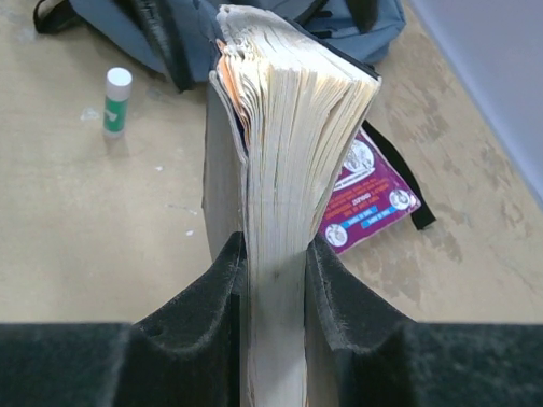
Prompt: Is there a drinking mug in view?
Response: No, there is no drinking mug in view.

Prompt: I need the actual distance from the glue stick at 116,99 to the book at 287,110, not the on-screen one. I need it in mm.
Response: 329

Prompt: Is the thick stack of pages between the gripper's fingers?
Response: Yes, it's between them.

Prompt: I want to know how far the book at 287,110 is from the camera. I need it in mm.
Response: 108

Prompt: Please report the distance between the lens and the spot at pixel 40,179. I need it in mm.
Response: 409

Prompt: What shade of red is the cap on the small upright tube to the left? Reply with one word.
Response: White

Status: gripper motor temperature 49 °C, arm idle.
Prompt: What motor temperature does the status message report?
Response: The reported gripper motor temperature is 49 °C.

